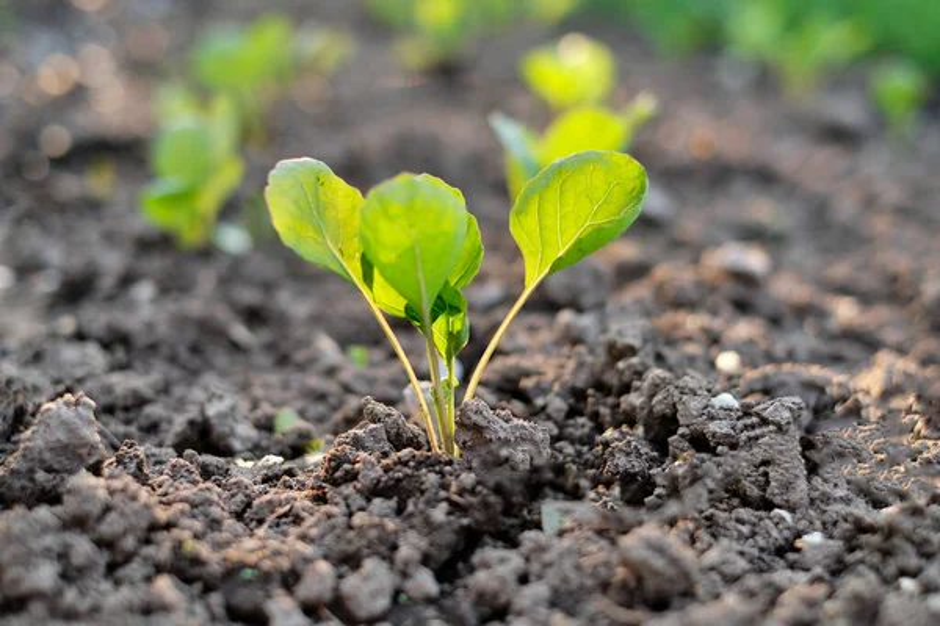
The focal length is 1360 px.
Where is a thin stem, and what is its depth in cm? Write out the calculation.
Pixel: (408, 371)
Endpoints: (364, 293), (439, 451)
Span in pixels = sqrt((439 - 364)^2 + (451 - 293)^2) = 175 px
Physical span ≈ 4.8 cm
Distance = focal length * physical span / span in pixels = 1360 * 4.8 / 175 = 37.3 cm
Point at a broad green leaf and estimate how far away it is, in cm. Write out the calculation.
Pixel: (414, 235)
Endpoints: (408, 174), (423, 312)
Span in pixels = sqrt((423 - 408)^2 + (312 - 174)^2) = 139 px
Physical span ≈ 3.5 cm
Distance = focal length * physical span / span in pixels = 1360 * 3.5 / 139 = 34.2 cm
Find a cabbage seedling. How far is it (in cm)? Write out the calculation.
Pixel: (447, 249)
Endpoints: (296, 252), (635, 218)
Span in pixels = sqrt((635 - 296)^2 + (252 - 218)^2) = 341 px
Physical span ≈ 9.1 cm
Distance = focal length * physical span / span in pixels = 1360 * 9.1 / 341 = 36.3 cm
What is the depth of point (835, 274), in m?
0.569
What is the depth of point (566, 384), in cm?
42.7
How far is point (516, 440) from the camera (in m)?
0.373
